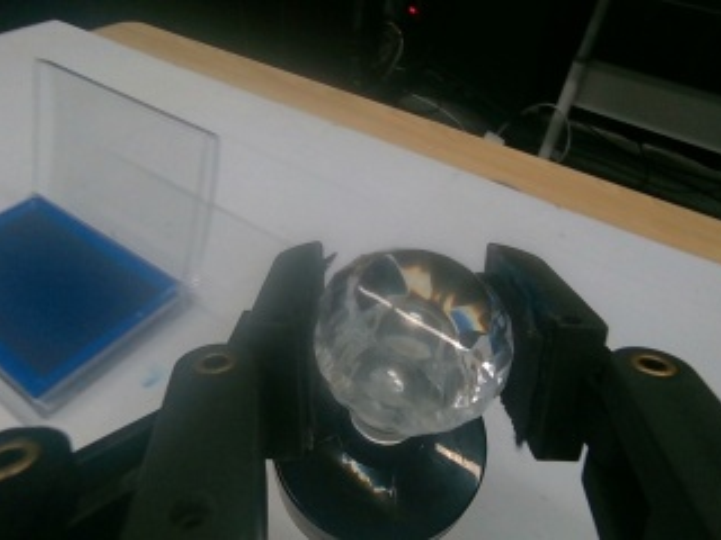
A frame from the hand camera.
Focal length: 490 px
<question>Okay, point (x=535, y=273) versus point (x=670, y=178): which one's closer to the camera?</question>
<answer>Point (x=535, y=273)</answer>
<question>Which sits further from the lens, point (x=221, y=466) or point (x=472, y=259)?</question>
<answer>Point (x=472, y=259)</answer>
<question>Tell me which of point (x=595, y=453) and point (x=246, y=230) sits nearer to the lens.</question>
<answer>Point (x=595, y=453)</answer>
